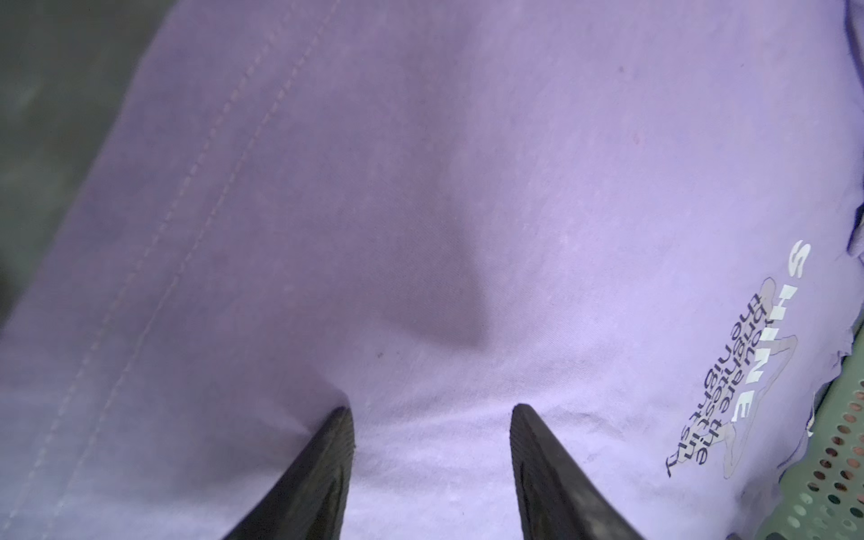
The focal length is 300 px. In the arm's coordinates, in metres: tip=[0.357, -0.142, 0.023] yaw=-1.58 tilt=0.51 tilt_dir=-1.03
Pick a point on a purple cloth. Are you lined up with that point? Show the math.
Purple cloth: at (427, 212)
Where the gripper would land: (416, 410)
Gap right in the image ≈ 0.003 m
Gap up in the image ≈ 0.063 m
Image right, in the arm's axes = (cos(yaw), sin(yaw)) = (cos(-1.58), sin(-1.58)) = (-0.009, -1.000)
Image up, in the arm's axes = (-sin(yaw), cos(yaw)) = (1.000, -0.009)
Move = gap right × image right + gap up × image up = 0.003 × (-0.009, -1.000) + 0.063 × (1.000, -0.009) = (0.063, -0.004) m
Goal = tip + move = (0.357, -0.142) + (0.063, -0.004) = (0.420, -0.146) m
Distance to move = √(0.063² + (-0.004)²) = 0.063 m
Lined up (within 0.02 m)? 0.063 ≥ 0.02, so no
